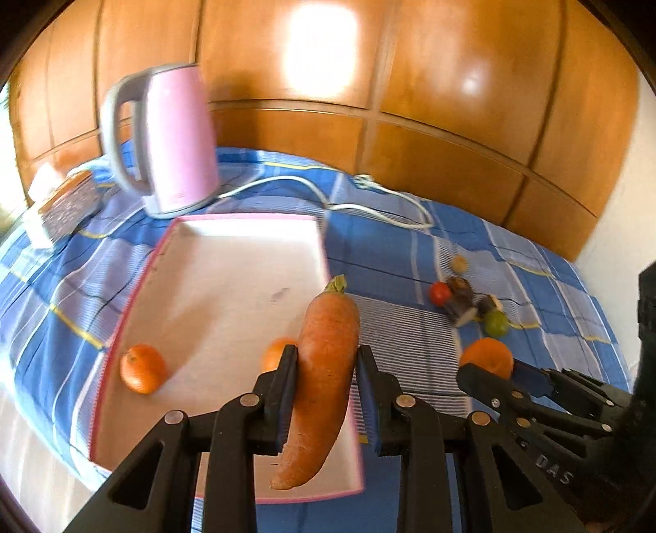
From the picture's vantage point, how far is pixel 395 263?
32.4 centimetres

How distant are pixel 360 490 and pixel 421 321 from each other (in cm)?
19.0

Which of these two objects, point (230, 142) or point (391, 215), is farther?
point (230, 142)

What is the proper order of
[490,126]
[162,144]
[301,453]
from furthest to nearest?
1. [490,126]
2. [162,144]
3. [301,453]

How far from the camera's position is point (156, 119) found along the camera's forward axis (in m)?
0.223

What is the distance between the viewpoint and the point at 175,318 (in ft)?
0.685

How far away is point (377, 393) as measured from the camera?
8.3cm

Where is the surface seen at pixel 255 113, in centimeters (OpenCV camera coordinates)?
(-14.4, -35.2, 41.2)

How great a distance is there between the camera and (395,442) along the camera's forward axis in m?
0.064

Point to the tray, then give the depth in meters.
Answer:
[230, 263], 0.272 meters

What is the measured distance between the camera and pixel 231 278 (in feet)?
0.842

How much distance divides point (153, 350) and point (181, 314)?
61 millimetres

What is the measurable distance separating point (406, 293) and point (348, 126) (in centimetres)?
35.2

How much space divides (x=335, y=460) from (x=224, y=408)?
0.118 metres

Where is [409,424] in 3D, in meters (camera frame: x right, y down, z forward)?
(0.026, 0.043, 0.067)

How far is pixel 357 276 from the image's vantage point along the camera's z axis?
295 mm

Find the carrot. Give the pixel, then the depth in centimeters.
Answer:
[324,381], 10.1 centimeters

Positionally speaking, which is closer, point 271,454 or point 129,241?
point 271,454

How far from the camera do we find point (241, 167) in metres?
0.472
